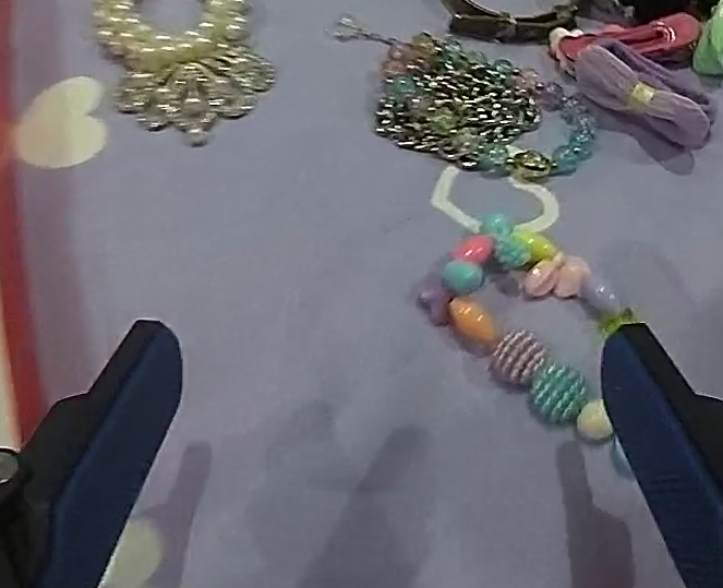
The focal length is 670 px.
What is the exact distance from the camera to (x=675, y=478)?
84 millimetres

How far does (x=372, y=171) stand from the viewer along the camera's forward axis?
0.640ft

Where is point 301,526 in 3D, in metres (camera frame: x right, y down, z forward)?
(-0.013, 0.050, 0.139)

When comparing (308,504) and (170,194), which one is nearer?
(308,504)

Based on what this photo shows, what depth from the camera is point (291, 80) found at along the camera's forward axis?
0.685ft

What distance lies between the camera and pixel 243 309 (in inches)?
6.84

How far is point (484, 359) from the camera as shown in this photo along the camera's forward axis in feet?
0.539

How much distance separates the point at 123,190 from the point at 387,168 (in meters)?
0.079

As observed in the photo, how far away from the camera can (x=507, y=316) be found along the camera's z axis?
0.171 m

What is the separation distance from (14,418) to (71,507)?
7.2 cm

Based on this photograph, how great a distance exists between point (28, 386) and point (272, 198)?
86 millimetres

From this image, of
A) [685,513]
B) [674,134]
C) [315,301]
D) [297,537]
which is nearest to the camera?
[685,513]

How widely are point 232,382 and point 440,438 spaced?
0.051m

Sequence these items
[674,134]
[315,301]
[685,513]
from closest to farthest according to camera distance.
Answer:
[685,513], [315,301], [674,134]

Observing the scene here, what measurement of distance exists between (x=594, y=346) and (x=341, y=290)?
0.219ft

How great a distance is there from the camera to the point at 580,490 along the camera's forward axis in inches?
5.79

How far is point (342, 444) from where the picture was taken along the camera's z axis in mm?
151

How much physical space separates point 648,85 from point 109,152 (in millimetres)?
171

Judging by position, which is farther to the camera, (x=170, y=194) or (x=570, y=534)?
(x=170, y=194)

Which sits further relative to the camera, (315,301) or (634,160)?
(634,160)

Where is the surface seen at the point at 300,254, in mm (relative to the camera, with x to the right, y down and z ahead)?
(-16, -10, 182)

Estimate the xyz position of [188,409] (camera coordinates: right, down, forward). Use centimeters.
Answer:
(-4.2, 2.9, 16.1)

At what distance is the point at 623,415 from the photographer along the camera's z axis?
10.5 cm
